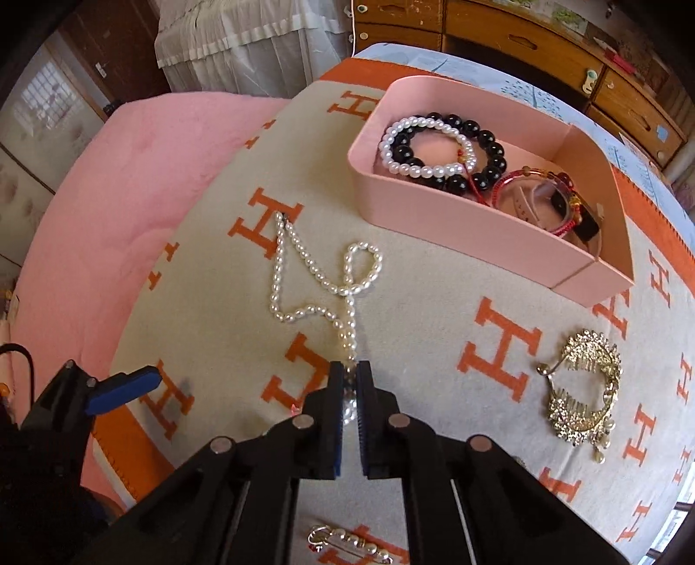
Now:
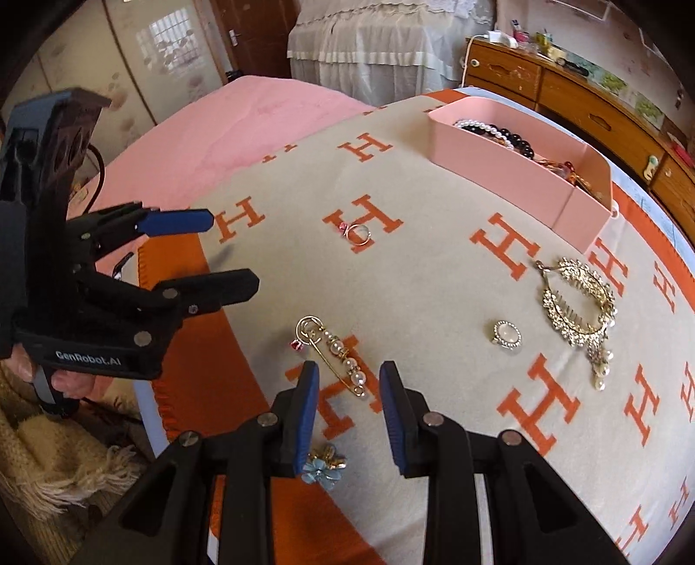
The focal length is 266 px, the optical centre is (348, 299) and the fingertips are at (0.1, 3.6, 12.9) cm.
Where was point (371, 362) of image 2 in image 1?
[389, 539]
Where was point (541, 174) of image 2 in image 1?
[541, 241]
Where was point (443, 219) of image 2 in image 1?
[416, 348]
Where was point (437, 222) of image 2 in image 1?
[410, 356]
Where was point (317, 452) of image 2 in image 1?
out of view
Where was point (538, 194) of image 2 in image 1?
[537, 258]
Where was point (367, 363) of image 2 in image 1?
[384, 540]
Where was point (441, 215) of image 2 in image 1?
[411, 342]
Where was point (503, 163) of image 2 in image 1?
[481, 224]
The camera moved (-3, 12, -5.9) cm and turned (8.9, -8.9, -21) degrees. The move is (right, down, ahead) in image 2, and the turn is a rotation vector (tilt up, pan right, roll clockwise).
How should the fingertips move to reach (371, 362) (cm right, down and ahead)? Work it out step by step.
Match in image 1: (389, 539)
Lens distortion: too large to triangulate
Estimated depth ~ 14.1 cm
Right of the camera = (x - centre x) * depth / focal length = (371 - 348) * 14.1 / 266 = 1.2 cm
Down from the camera = (y - centre y) * depth / focal length = (362 - 299) * 14.1 / 266 = 3.3 cm
From the fingertips = (right, down, depth) - fingertips = (1.2, 3.3, 14.1) - (0.1, 3.6, 12.9) = (1.1, -0.3, 1.2) cm
Between the fingers? maybe
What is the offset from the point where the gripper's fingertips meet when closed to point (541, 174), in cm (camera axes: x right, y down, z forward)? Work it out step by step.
Match in image 1: (541, 241)
Lens distortion: too large to triangulate
Estimated depth ~ 14.3 cm
Right of the camera ~ 14.3 cm
Down from the camera ~ -9.3 cm
From the fingertips = (right, down, depth) - fingertips = (14.3, -9.3, 14.3) - (0.1, 3.6, 12.9) = (14.2, -12.9, 1.4) cm
Between the fingers? no
